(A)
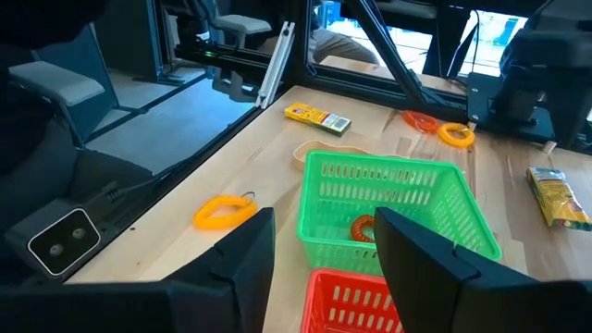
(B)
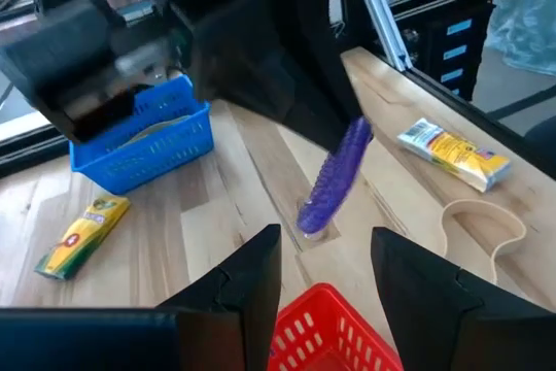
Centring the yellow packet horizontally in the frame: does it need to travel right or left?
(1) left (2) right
1
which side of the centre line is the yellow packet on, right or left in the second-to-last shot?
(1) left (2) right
2
